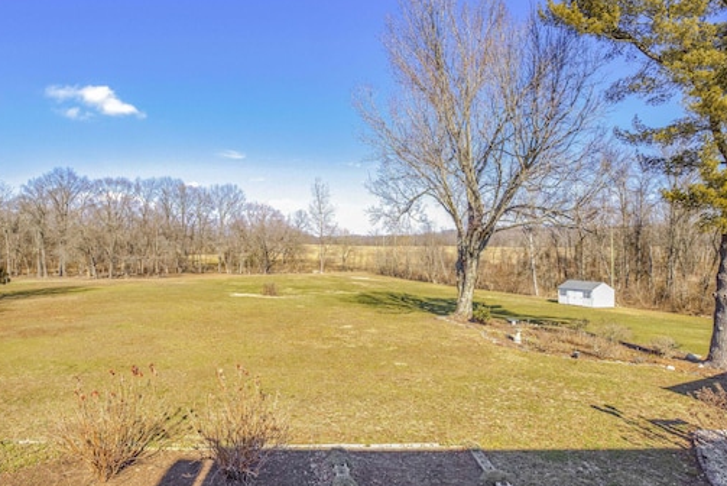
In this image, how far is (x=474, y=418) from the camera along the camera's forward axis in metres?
5.79

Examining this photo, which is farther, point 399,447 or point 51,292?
point 51,292

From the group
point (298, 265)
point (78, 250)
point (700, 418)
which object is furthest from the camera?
point (298, 265)

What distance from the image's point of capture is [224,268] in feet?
176

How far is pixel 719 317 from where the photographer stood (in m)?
8.99

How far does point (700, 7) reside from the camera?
327 inches

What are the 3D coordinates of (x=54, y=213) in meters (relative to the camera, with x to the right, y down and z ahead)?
(-36.60, -3.47, 42.80)

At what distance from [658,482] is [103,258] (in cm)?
5329

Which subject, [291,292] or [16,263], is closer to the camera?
[291,292]

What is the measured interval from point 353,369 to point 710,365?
25.2 feet

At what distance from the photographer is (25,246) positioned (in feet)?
145

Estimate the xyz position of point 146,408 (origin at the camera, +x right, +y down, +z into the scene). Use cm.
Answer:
(-319, 243, 533)

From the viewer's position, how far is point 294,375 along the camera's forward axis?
25.3 feet

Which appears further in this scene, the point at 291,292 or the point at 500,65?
the point at 291,292

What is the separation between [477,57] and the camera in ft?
45.0

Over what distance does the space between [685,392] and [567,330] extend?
632 centimetres

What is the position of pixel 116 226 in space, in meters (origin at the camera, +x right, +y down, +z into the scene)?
(-29.52, -1.94, 43.77)

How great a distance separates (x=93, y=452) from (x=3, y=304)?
2066 cm

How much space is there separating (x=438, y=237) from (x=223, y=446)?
157 ft

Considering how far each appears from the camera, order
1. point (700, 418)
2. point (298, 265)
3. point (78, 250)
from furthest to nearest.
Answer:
point (298, 265) > point (78, 250) > point (700, 418)

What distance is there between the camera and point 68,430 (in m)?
4.03

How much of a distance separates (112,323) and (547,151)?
1584 cm

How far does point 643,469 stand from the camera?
452cm
